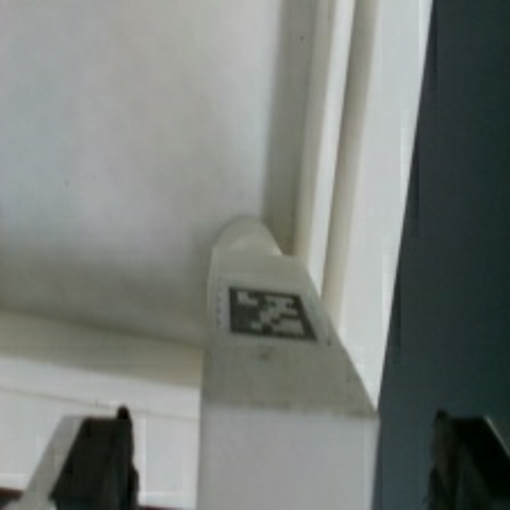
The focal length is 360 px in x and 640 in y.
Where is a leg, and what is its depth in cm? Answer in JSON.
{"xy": [269, 319], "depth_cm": 8.7}
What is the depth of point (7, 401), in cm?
12.2
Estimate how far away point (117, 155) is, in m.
0.14
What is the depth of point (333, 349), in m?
0.08
